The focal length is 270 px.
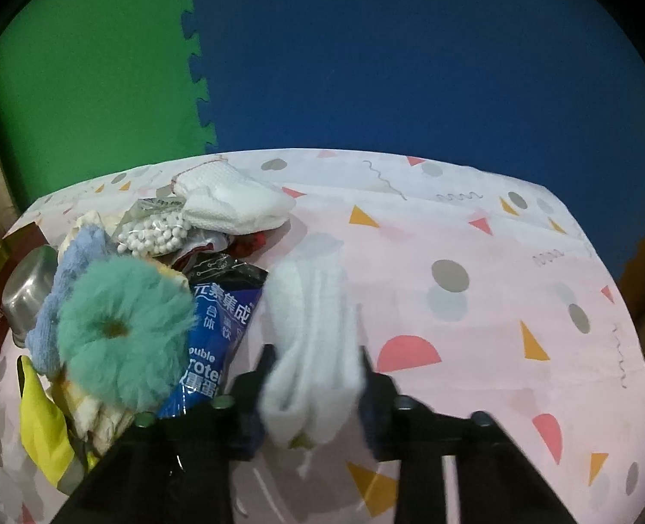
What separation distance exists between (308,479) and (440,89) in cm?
39.0

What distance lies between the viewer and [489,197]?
0.867ft

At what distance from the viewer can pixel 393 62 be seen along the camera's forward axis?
0.244 metres

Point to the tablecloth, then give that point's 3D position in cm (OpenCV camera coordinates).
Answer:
[468,225], at (13.8, -3.6, 22.2)

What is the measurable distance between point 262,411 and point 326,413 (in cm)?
2.3

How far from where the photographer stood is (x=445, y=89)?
255 mm

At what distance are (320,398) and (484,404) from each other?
9.9cm

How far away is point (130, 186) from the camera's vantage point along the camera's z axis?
305mm

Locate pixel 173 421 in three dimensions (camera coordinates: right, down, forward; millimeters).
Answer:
(-48, 51, 64)

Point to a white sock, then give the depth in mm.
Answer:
(313, 341), 101 mm

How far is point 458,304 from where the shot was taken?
159 mm

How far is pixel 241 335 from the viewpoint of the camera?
0.461 ft

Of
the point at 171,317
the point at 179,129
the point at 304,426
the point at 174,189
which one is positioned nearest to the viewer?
the point at 304,426

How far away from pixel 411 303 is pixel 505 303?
0.077 m

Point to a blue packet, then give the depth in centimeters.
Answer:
[219,328], 12.0 centimeters

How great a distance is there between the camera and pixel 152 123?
318mm

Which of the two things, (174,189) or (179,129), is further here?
(179,129)

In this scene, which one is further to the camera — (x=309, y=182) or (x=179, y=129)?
(x=179, y=129)

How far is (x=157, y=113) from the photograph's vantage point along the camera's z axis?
1.009ft

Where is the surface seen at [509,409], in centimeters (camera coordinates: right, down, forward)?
(10.8, 8.1, 10.5)
